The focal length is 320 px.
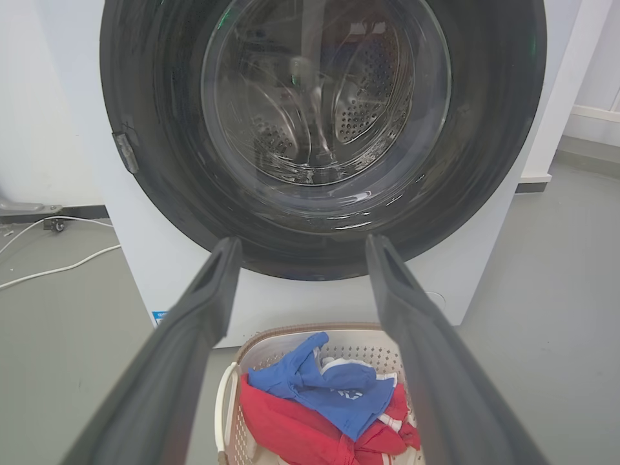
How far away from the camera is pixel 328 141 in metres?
0.46

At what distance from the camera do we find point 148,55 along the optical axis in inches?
12.59

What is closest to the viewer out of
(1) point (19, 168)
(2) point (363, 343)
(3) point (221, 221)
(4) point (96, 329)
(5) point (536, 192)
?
(3) point (221, 221)

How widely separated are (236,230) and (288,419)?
0.825 feet

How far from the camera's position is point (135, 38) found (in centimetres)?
30.6

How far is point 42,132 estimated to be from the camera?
0.91 m

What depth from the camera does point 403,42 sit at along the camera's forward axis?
0.37 meters

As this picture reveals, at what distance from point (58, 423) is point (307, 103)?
0.67 m

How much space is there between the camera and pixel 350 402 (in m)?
0.44

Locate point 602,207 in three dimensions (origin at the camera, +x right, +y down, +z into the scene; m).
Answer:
(1.060, -0.089, 1.092)

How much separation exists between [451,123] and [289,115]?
0.21m

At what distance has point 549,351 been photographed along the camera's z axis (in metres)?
0.64

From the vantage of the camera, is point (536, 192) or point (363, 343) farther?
point (536, 192)

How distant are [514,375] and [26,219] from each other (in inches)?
56.23

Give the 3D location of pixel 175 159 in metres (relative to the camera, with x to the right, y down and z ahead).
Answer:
(-0.160, -0.087, 0.382)

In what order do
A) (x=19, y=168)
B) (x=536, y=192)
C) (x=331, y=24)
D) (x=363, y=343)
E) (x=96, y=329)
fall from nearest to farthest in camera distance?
(x=331, y=24) < (x=363, y=343) < (x=96, y=329) < (x=19, y=168) < (x=536, y=192)

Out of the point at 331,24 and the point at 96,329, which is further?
the point at 96,329

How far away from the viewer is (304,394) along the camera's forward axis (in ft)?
1.39

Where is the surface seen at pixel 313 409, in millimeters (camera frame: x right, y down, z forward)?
(4, 230, 417)

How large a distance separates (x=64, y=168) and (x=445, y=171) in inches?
43.12

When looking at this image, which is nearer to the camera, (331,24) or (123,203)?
(331,24)

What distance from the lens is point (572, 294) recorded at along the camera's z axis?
2.494 feet

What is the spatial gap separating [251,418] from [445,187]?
0.40m
